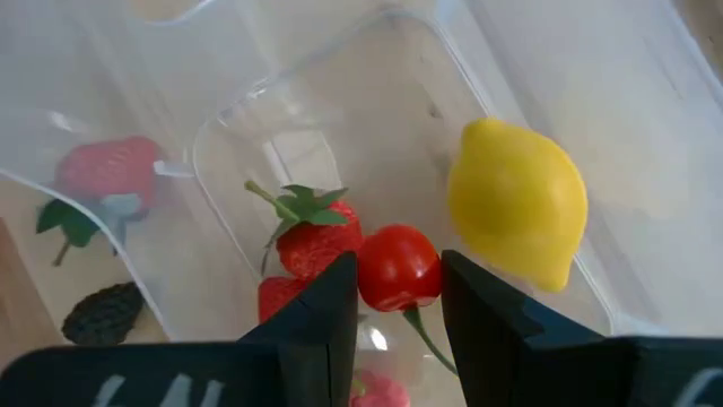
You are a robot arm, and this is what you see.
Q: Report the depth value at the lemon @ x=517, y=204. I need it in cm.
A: The depth is 11.3 centimetres.
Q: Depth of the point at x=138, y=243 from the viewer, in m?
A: Estimated at 0.157 metres.
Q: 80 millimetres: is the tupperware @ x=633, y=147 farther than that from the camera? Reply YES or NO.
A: YES
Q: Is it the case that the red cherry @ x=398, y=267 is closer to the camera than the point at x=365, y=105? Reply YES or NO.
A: YES
